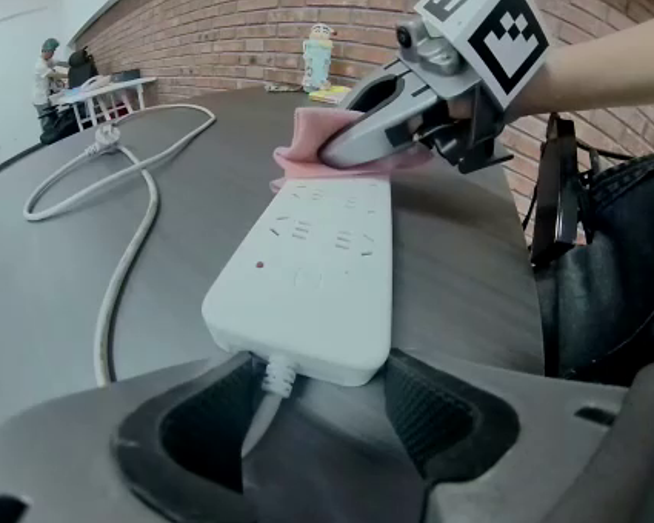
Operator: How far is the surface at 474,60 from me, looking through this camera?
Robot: 9.5 centimeters
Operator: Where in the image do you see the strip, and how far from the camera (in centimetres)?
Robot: 313,257, 12.1 centimeters
